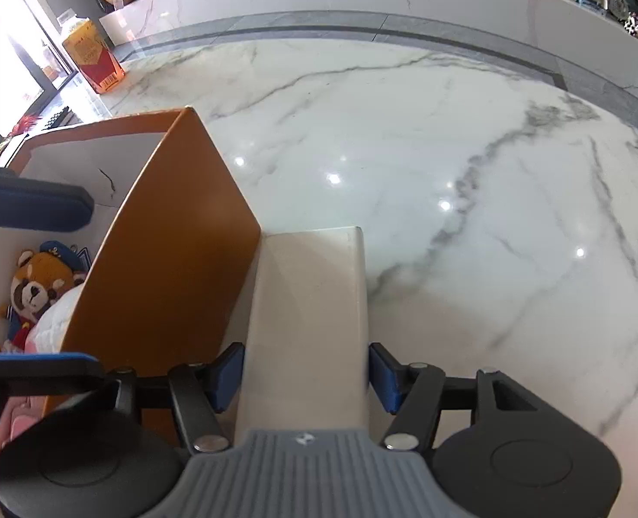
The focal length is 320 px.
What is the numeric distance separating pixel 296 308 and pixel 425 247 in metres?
0.111

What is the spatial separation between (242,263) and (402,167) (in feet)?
0.466

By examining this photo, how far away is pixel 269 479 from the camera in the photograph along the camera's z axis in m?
0.045

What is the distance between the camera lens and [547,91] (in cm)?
27.0

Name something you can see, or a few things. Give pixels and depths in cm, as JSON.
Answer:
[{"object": "marble table", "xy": [442, 176], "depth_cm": 23.4}, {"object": "plush bear", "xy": [37, 286], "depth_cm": 18.5}, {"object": "orange box", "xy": [169, 257], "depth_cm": 13.9}]

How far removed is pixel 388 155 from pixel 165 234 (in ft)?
0.607

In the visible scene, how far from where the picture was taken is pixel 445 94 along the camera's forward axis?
0.909 feet

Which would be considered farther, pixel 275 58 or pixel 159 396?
pixel 275 58

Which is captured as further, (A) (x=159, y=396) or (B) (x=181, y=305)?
(B) (x=181, y=305)

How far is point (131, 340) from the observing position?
4.75 inches

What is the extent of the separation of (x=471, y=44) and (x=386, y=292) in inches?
52.12

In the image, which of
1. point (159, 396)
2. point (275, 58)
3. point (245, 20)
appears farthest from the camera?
point (245, 20)

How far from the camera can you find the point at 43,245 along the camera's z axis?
205 millimetres

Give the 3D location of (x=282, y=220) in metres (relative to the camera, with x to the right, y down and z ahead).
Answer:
(-0.027, -0.028, 0.236)

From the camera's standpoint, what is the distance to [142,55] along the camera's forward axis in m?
1.452

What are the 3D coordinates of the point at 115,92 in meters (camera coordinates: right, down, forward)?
(-0.332, -0.281, 0.408)

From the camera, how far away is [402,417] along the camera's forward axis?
6.7 centimetres

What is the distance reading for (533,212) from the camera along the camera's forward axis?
209mm
